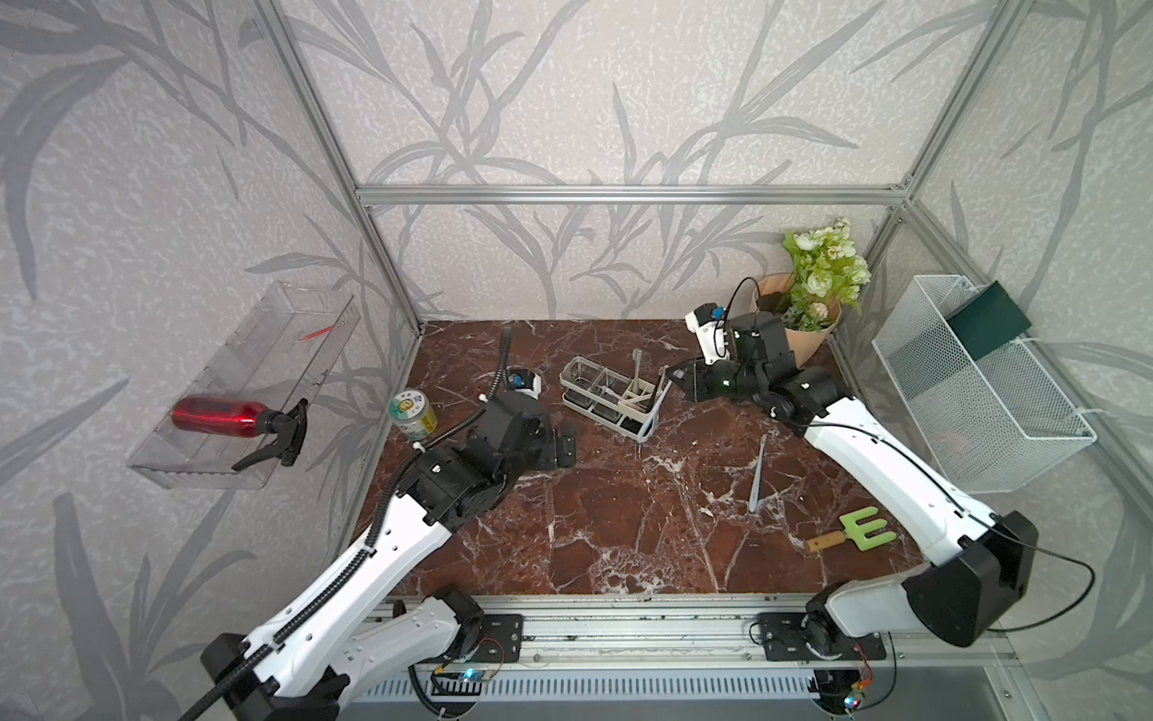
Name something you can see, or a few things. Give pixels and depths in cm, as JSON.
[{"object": "dark grey toothbrush", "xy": [637, 352], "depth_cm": 91.8}, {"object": "small green tin can", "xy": [411, 411], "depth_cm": 95.0}, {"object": "blue grey toothbrush", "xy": [754, 497], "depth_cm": 90.7}, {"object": "white wire mesh basket", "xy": [1004, 425], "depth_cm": 61.0}, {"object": "aluminium frame", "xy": [916, 223], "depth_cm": 94.9}, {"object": "red spray bottle", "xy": [218, 416], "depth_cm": 55.5}]
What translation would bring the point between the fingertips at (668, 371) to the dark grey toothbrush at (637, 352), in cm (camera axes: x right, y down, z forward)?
-4.4, -3.5, 15.2
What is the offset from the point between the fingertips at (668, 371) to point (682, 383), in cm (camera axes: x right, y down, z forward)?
1.7, 1.9, -3.9
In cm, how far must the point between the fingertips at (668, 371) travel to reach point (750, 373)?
17.5
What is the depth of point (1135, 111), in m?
0.57
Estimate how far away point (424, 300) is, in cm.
120.8
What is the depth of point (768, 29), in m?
0.75
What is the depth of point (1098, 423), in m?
0.59
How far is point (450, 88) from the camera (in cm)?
82.1
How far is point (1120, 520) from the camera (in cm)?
58.9
